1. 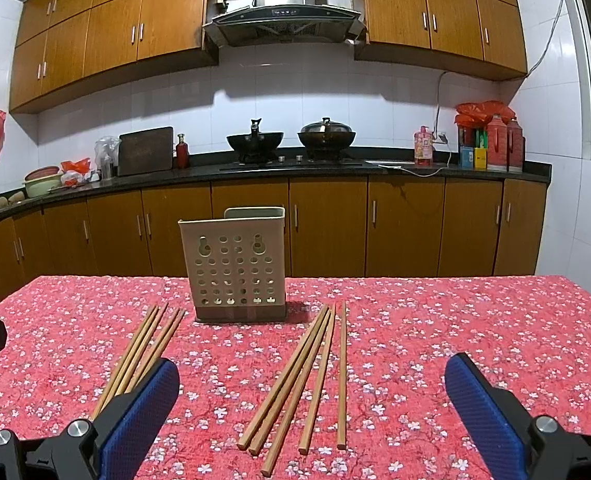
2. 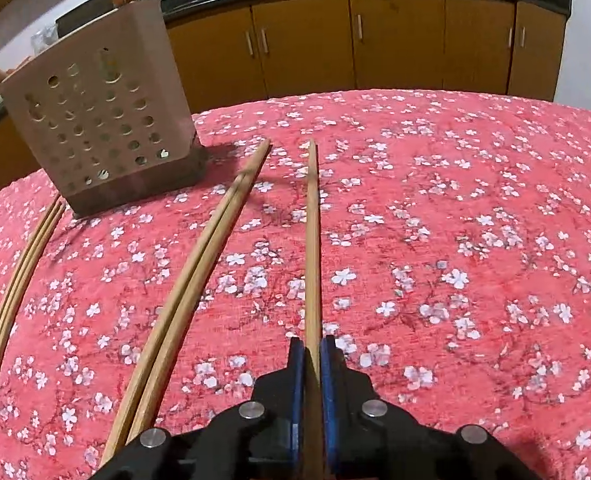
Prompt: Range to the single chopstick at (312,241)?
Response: 0.17 meters.

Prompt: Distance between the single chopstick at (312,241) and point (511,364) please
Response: 0.11 meters.

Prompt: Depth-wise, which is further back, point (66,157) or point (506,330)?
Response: Point (66,157).

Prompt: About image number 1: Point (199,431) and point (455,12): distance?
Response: 2.21 meters.

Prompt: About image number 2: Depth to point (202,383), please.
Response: 0.12 meters.

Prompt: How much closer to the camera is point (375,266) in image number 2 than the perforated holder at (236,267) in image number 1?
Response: 0.24 meters.

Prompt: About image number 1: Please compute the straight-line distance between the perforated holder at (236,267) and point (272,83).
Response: 1.82 meters.

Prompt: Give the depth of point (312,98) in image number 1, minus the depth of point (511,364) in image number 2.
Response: 1.81 meters.

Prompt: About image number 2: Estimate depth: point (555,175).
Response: 0.19 meters.

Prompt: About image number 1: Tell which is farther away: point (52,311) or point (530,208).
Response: Point (530,208).

